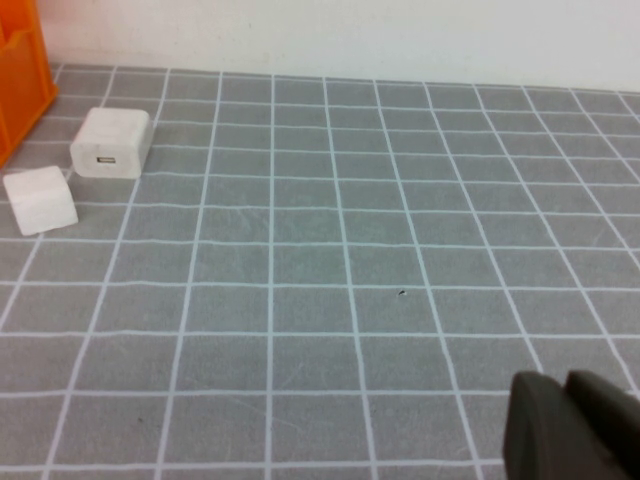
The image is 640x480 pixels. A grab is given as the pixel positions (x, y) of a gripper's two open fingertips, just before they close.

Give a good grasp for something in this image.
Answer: [[61, 154], [171, 146]]

